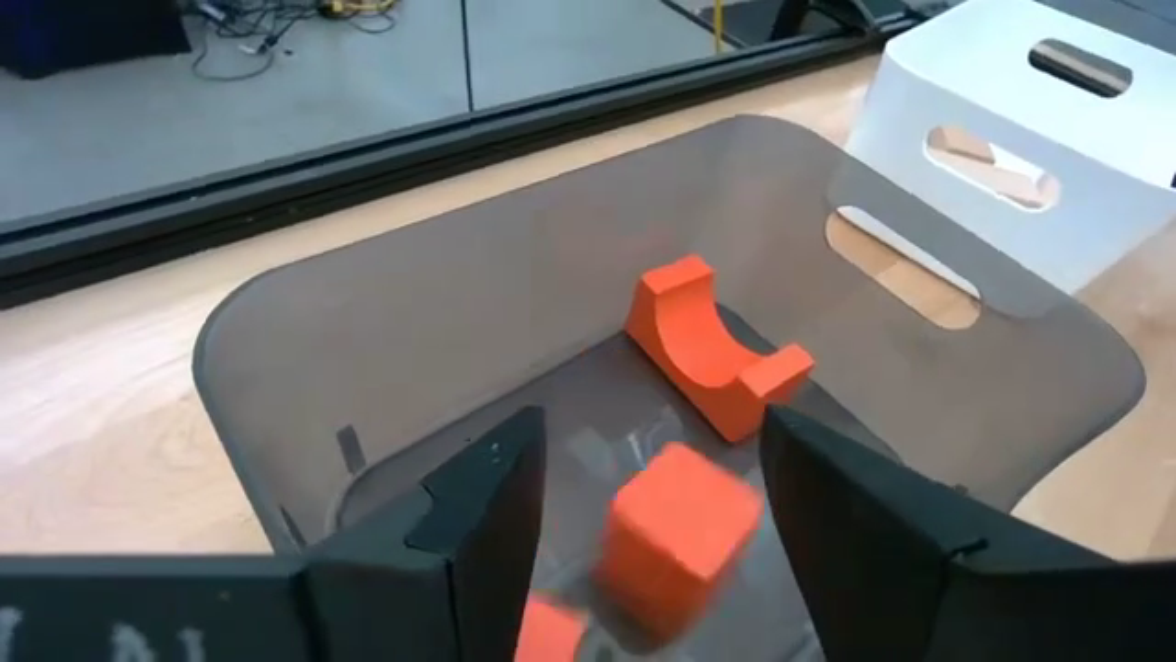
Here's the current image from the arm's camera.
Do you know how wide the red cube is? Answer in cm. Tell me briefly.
The red cube measures 3.1 centimeters across.
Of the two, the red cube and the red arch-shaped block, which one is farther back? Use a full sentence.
Out of the red cube and the red arch-shaped block, the one further from the camera is the red arch-shaped block.
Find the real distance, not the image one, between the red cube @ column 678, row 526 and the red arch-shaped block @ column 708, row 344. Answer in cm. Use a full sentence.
The 3D distance between the red cube and the red arch-shaped block comes to 8.3 centimeters.
